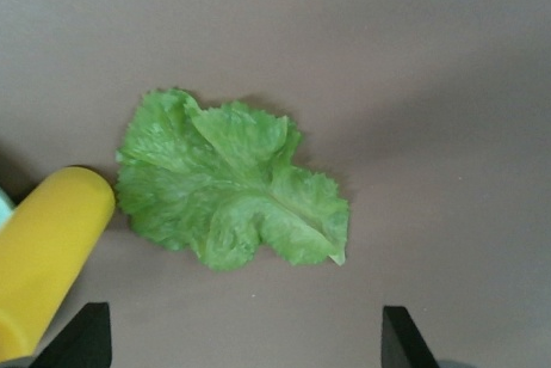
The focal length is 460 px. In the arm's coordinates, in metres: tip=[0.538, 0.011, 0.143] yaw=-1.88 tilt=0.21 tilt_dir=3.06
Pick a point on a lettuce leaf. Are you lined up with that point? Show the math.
Lettuce leaf: pixel (210, 184)
Going straight down, the gripper lands at: (250, 174)
Error right in the picture ~ -0.026 m
Error up in the picture ~ -0.007 m
Picture right, in the arm's axes = (cos(yaw), sin(yaw)) = (cos(-1.88), sin(-1.88)) = (-0.304, -0.953)
Picture up, in the arm's axes = (-sin(yaw), cos(yaw)) = (0.953, -0.304)
Move = error right * picture right + error up * picture up = -0.026 * (-0.304, -0.953) + (-0.007) * (0.953, -0.304) = (0.001, 0.027) m
Goal = tip + move = (0.538, 0.011) + (0.001, 0.027) = (0.539, 0.038) m
Distance to move = sqrt(0.001**2 + 0.027**2) = 0.027 m
Lined up (within 0.02 m)? 0.027 >= 0.02, so no
